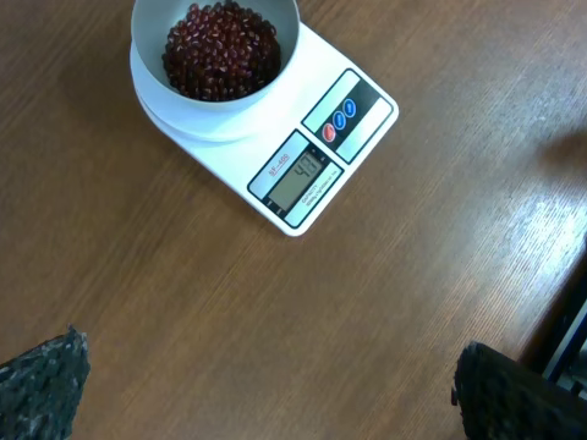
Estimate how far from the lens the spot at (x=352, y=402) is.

Around 33.7 cm

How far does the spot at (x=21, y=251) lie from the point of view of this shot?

Around 33.2 cm

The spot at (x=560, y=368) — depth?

Around 34.0 cm

